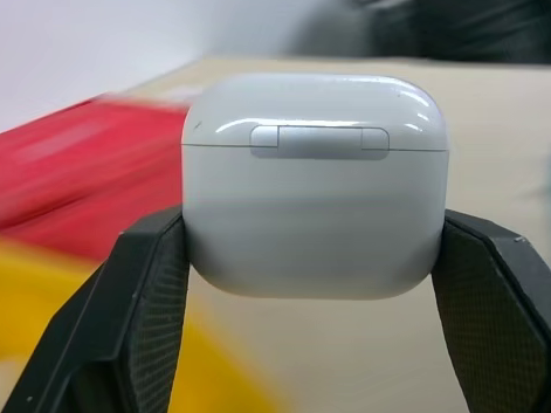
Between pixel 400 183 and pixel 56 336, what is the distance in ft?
0.202

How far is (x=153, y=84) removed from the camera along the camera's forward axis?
73.6 centimetres

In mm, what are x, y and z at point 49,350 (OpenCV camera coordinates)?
(-30, 19, 62)

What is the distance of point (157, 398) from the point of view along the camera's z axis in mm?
71

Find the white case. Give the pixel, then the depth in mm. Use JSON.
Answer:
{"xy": [316, 185], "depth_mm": 86}

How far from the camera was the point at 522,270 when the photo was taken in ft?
0.225

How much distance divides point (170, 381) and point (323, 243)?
0.120ft

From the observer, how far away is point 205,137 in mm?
87

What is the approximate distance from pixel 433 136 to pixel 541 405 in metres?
0.046

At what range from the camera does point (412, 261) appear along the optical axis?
88 millimetres

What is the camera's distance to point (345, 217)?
87mm

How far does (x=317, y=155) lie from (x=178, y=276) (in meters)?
0.035

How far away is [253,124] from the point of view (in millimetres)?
85

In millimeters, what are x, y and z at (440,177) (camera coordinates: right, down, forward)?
(31, -6, 86)

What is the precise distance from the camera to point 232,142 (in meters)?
0.086
